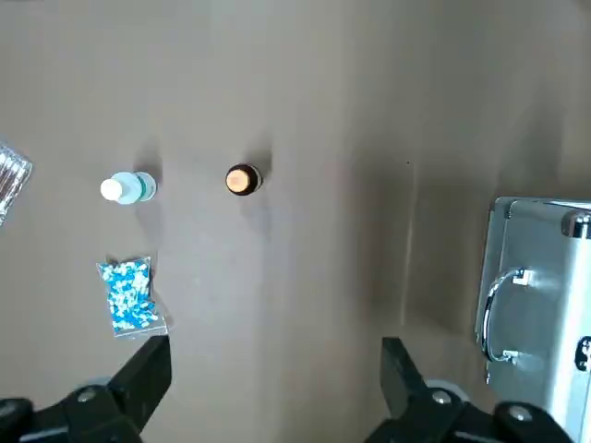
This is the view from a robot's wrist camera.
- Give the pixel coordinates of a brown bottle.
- (243, 180)
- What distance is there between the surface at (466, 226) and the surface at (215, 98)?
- 44.6 centimeters
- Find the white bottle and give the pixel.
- (124, 187)
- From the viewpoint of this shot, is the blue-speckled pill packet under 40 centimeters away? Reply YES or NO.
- NO
